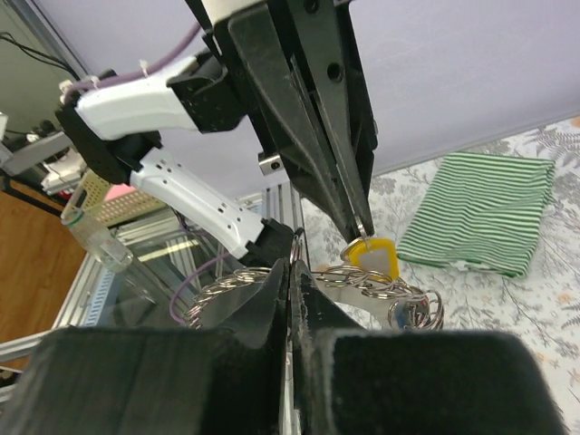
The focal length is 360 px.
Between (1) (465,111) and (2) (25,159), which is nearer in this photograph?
(2) (25,159)

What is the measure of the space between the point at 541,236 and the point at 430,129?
33.3 cm

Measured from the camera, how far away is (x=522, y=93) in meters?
0.73

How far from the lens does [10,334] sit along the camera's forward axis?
171.1 centimetres

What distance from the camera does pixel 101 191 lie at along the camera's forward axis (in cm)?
111.4

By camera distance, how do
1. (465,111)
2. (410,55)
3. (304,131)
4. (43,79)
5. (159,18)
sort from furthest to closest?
(43,79) → (465,111) → (410,55) → (159,18) → (304,131)

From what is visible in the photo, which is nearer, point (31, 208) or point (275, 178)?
point (275, 178)

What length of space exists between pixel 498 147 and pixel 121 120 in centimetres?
68.4

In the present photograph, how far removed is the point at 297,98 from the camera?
173 millimetres

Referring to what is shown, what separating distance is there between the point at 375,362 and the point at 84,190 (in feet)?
4.00

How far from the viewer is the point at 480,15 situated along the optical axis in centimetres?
62.6

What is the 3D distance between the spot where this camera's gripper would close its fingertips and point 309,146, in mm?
59

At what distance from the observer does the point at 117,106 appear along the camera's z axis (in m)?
0.38

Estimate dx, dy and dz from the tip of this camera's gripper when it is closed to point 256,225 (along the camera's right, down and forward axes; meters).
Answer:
(-0.053, -0.013, 0.380)

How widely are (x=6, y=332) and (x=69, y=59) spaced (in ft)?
5.53

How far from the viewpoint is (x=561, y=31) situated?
652 mm

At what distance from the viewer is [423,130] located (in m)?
0.78

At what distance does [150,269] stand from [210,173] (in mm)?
261

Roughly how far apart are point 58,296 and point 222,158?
178.4cm

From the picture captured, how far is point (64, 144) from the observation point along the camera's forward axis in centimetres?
70.1

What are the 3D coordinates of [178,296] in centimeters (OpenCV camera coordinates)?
(-23.7, 15.6, 73.4)

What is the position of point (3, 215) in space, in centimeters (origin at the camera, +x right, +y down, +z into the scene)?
(-157.1, -3.4, 189.8)

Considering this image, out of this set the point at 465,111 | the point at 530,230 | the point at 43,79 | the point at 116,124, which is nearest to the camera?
the point at 116,124

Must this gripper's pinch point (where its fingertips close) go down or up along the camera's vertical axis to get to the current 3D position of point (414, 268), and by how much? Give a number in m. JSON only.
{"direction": "down", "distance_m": 0.059}

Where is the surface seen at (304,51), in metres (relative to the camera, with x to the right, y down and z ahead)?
(0.006, -0.082, 0.169)

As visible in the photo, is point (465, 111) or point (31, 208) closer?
point (465, 111)

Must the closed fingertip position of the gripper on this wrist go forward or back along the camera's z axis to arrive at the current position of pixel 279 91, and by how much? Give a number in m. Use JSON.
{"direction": "forward", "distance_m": 0.024}
